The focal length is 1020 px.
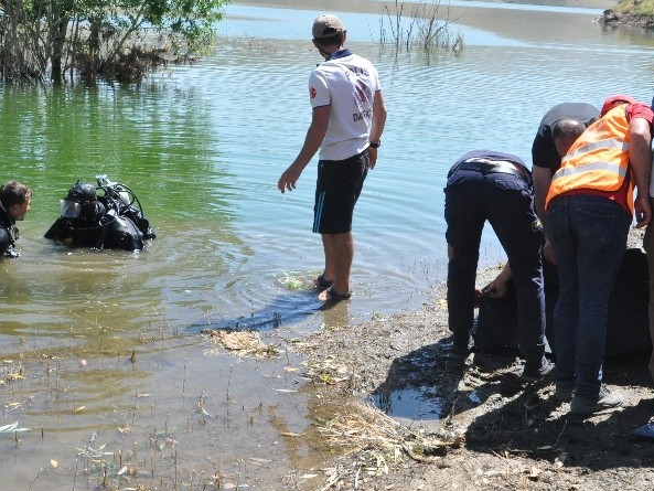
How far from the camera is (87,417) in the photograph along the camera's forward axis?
570cm

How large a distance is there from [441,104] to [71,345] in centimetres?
1604

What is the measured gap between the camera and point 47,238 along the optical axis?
970 centimetres

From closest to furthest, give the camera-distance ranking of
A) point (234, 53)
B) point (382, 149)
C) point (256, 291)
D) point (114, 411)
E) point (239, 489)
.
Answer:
1. point (239, 489)
2. point (114, 411)
3. point (256, 291)
4. point (382, 149)
5. point (234, 53)

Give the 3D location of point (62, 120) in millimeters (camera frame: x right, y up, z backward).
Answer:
(-4931, 2333, -19324)

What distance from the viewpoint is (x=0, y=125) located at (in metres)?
18.4

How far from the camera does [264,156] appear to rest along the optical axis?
1542 centimetres

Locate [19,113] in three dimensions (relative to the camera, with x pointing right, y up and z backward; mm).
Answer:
(-5987, 2588, -20230)

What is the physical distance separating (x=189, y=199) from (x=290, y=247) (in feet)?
8.71

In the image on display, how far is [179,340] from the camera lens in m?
7.12

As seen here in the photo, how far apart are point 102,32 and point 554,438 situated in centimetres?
2276

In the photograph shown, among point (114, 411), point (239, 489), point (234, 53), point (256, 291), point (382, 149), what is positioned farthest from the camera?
point (234, 53)

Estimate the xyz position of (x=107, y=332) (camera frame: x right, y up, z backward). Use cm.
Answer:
(-153, -61, -726)

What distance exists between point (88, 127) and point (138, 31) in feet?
29.2

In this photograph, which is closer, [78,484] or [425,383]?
[78,484]

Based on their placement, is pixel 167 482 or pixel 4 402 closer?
pixel 167 482

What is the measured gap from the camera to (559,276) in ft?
17.6

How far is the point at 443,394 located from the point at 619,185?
5.76 feet

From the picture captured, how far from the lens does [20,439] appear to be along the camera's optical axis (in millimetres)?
5392

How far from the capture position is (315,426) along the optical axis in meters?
5.62

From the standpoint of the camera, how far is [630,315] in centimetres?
597

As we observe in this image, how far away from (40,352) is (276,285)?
94.1 inches

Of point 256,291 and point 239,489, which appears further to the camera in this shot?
point 256,291
